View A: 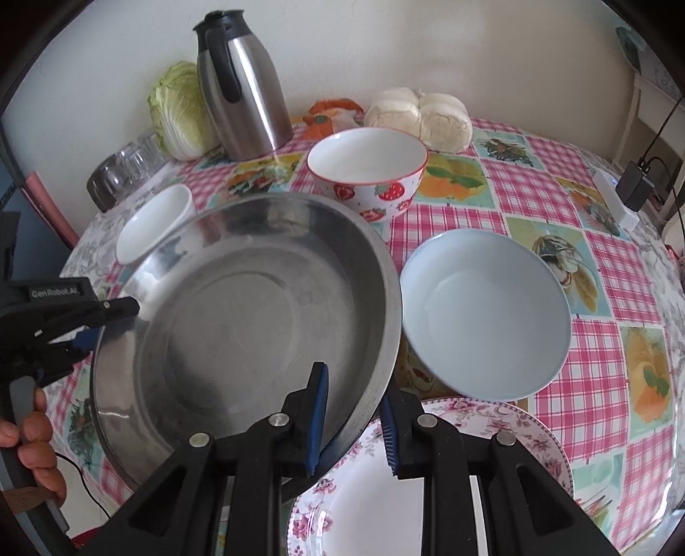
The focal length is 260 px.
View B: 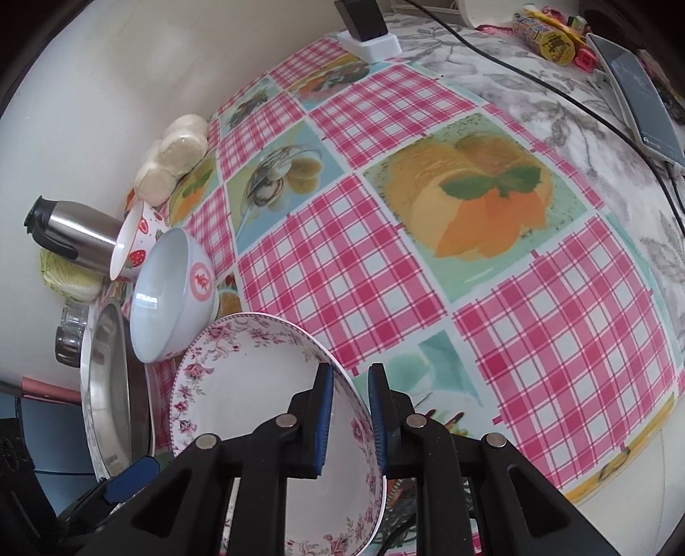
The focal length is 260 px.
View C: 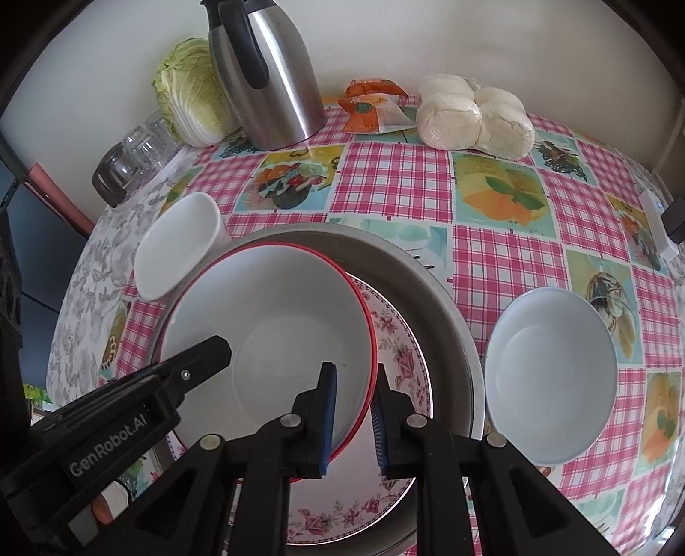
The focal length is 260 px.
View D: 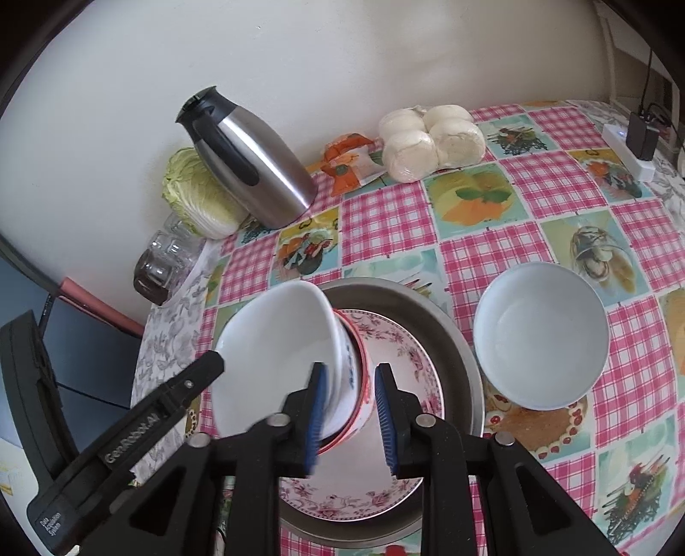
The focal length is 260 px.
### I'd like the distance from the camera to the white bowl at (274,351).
20.6cm

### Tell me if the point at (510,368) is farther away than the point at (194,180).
No

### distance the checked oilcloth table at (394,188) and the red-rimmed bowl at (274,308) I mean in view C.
18.1cm

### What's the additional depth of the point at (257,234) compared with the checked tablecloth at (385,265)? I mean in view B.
5.5cm

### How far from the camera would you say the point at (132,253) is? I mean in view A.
22.5cm

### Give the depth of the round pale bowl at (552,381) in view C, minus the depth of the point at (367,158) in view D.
-22.1cm

